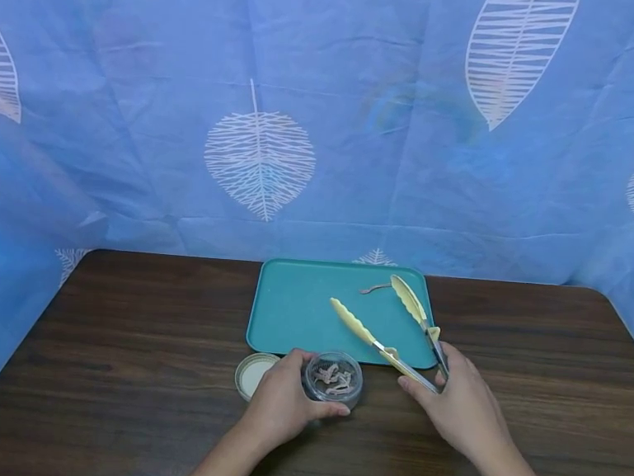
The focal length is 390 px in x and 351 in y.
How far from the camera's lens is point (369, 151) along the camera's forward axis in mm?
561

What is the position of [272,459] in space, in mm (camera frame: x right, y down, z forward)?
(-59, 318, 515)

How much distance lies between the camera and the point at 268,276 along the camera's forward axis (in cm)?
73.5

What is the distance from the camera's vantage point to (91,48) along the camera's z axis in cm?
42.0

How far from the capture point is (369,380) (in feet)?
2.09

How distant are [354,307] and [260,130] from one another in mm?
388

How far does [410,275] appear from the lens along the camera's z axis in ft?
2.45

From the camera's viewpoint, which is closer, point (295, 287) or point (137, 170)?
point (137, 170)

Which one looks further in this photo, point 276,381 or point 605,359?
point 605,359

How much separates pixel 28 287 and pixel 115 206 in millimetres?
201

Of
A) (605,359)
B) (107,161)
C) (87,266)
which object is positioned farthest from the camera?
(87,266)

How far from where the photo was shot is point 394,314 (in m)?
0.73

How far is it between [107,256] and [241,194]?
0.39 m

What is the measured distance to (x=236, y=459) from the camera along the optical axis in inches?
16.98

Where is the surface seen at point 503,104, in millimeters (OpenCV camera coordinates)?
(217, -174, 479)

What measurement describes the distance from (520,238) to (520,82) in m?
0.30

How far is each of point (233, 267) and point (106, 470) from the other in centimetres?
41.1

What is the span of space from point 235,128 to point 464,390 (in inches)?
18.06

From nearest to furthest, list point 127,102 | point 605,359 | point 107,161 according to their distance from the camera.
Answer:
point 127,102, point 107,161, point 605,359

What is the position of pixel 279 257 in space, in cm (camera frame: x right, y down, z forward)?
(-7.3, 4.3, 75.8)

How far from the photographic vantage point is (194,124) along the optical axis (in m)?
0.52

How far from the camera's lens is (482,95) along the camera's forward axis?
1.527ft

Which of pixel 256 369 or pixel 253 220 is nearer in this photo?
pixel 256 369
